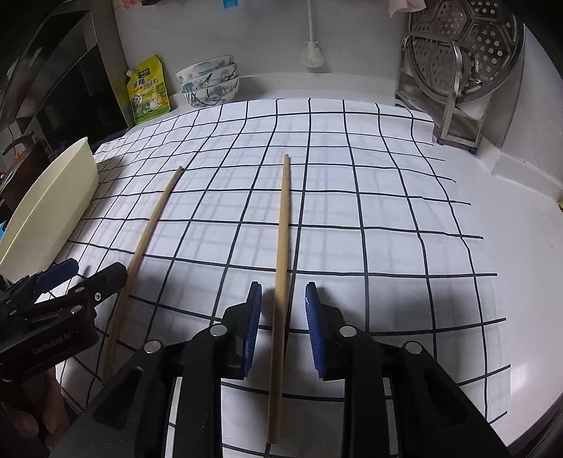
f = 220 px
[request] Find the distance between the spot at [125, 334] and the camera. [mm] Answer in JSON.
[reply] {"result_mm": 119}
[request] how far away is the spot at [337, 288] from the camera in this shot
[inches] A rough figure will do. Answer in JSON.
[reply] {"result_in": 5}
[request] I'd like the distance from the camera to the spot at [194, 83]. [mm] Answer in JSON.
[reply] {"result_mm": 281}
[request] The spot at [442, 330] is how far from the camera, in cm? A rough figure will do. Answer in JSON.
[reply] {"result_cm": 10}
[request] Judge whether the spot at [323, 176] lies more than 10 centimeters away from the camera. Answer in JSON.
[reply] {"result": true}
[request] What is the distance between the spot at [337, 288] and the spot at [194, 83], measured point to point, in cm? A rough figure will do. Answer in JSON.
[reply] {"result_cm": 39}
